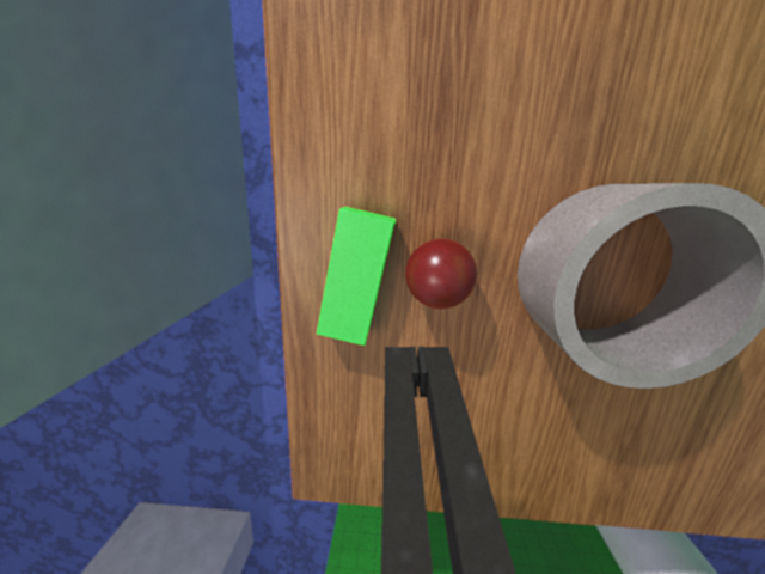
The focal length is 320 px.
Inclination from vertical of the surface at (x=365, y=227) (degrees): 90
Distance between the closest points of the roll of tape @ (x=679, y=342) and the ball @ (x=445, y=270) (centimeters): 2.8
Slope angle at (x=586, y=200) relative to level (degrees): 90
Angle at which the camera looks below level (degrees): 72
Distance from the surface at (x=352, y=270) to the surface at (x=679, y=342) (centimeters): 16.9
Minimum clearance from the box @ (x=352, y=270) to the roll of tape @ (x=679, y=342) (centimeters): 7.5
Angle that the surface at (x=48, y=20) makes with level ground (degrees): 90
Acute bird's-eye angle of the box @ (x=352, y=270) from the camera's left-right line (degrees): 77
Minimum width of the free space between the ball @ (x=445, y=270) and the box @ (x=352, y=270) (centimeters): 1.2
